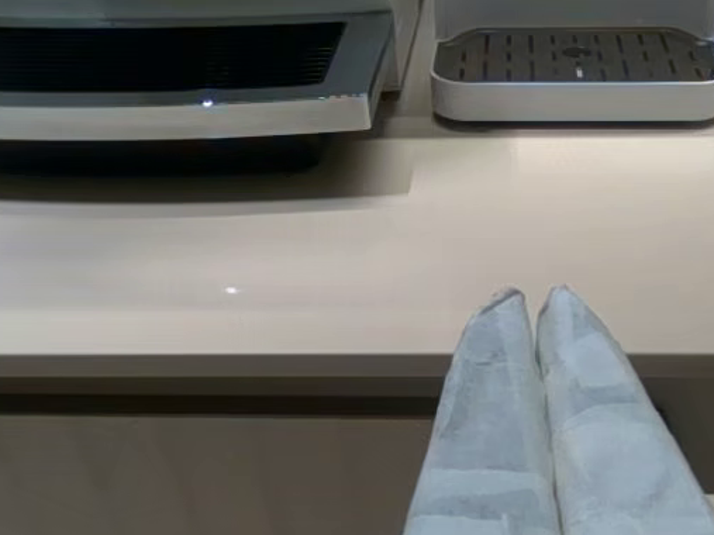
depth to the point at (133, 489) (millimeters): 484
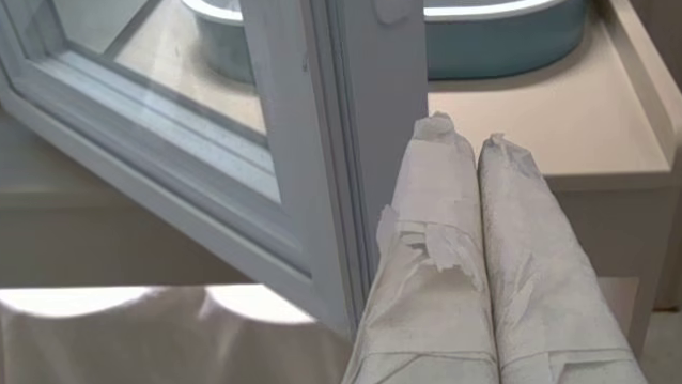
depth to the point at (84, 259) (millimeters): 531
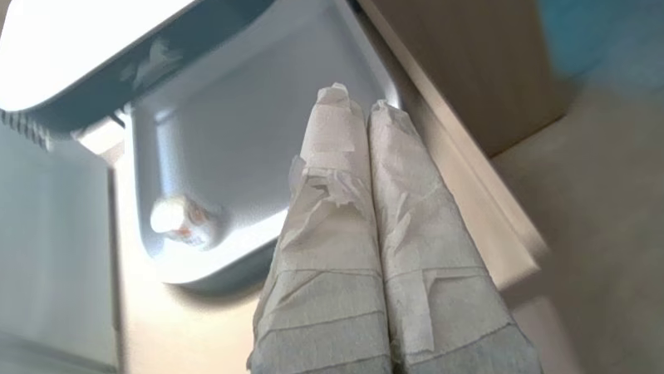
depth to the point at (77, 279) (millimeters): 625
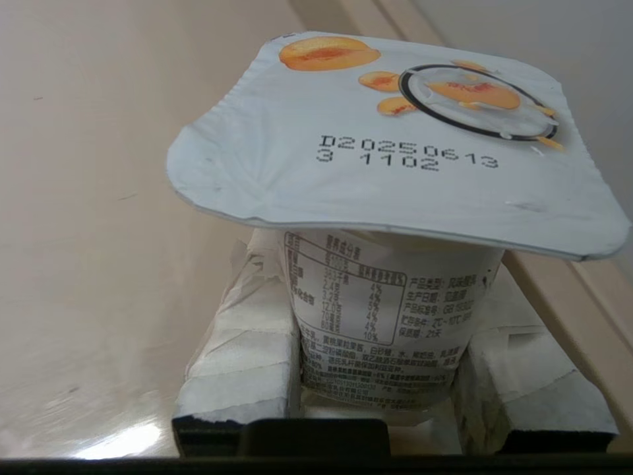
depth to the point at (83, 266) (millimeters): 123
